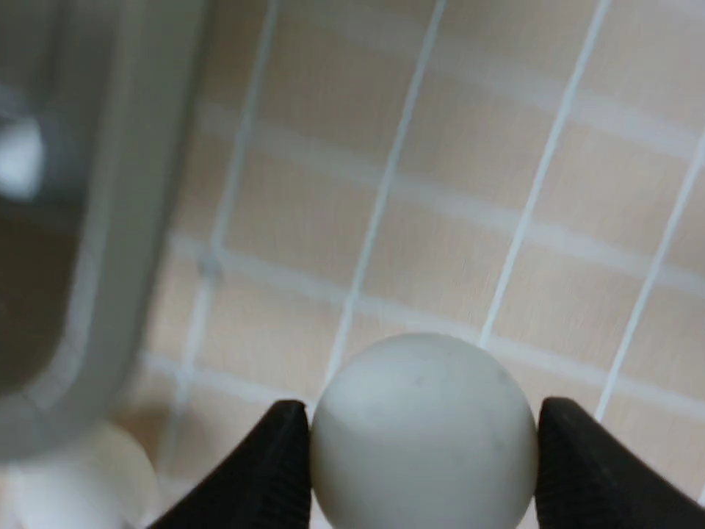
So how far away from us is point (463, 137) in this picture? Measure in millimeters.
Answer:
about 205 mm
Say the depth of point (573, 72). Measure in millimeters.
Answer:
about 198 mm
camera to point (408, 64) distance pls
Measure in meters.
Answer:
about 0.200 m
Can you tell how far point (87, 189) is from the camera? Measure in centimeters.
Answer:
about 21.1 cm
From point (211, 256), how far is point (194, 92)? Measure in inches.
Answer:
about 4.2 in
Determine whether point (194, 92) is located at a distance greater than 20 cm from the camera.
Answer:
no
